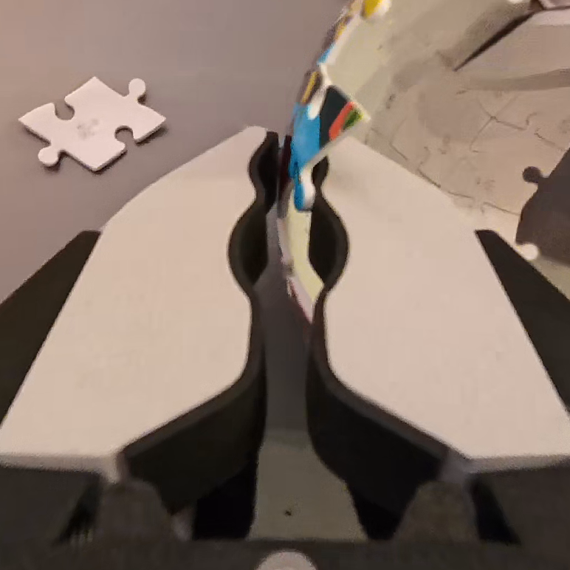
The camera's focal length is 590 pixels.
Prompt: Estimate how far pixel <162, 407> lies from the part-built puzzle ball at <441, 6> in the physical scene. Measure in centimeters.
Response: It's about 12.1 centimeters.

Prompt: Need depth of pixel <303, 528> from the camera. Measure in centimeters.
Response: Around 18.7 centimeters.

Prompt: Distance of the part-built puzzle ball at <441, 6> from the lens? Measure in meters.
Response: Around 0.139 meters.

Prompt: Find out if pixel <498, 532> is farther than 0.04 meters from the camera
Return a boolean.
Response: True

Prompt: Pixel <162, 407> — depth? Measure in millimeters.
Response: Roughly 72 millimeters from the viewpoint.

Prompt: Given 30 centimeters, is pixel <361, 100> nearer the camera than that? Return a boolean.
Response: True

